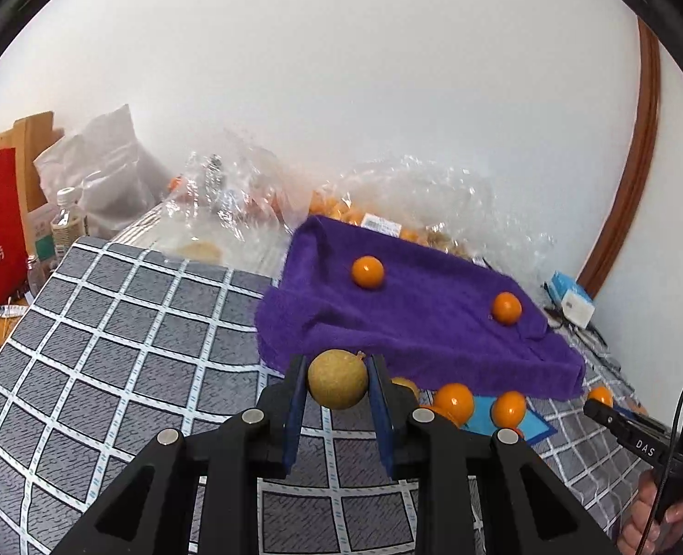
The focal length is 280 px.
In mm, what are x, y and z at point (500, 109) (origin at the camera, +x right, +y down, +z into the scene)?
(302, -322, 406)

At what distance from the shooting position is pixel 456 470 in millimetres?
53

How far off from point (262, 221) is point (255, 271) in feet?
0.248

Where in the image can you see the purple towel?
[415, 334]

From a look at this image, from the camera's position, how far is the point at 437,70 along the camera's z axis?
1.238ft

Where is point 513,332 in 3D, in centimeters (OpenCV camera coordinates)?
(22.5, 6.9, 31.6)

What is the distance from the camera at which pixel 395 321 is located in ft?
0.853

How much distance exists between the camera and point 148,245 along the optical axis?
0.246m

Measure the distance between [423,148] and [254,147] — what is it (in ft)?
0.956

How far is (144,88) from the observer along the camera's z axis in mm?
357

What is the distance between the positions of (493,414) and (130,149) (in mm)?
576

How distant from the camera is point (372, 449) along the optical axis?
0.149 meters

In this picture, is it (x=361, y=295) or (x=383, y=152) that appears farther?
(x=383, y=152)

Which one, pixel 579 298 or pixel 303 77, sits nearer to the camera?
pixel 303 77

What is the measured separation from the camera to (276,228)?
0.319 metres

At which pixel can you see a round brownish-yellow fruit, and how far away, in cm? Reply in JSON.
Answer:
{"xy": [338, 379], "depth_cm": 10.1}

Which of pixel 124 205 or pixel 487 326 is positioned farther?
pixel 124 205

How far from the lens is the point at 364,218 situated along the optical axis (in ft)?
1.350

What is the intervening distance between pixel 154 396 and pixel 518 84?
2.241ft
